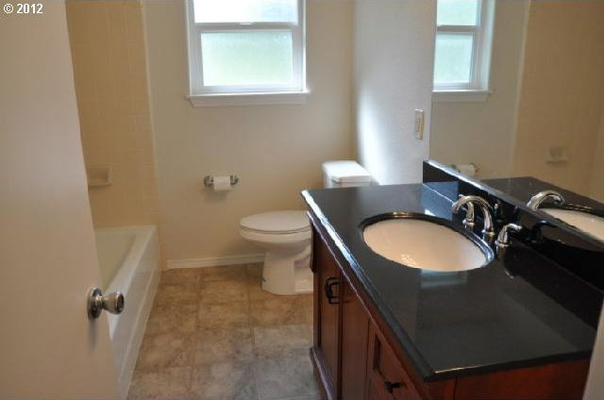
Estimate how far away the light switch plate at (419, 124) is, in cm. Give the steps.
Edges: (419, 109), (419, 140)
True size ≈ 13.5 cm
Size in pixels = 140 - 109 = 31 px
Focal length ≈ 490 px
Distance = focal length · true size / size in pixels = 490 · 13.5 / 31 = 213.4 cm
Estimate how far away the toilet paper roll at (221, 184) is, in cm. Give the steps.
Edges: (212, 185), (231, 185)
True size ≈ 12.3 cm
Size in pixels = 231 - 212 = 19 px
Distance = focal length · true size / size in pixels = 490 · 12.3 / 19 = 317.2 cm
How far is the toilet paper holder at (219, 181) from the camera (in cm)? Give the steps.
Edges: (203, 181), (239, 180)
True size ≈ 23.6 cm
Size in pixels = √((239 - 203)² + (181 - 180)²) = 36 px
Distance = focal length · true size / size in pixels = 490 · 23.6 / 36 = 321.2 cm
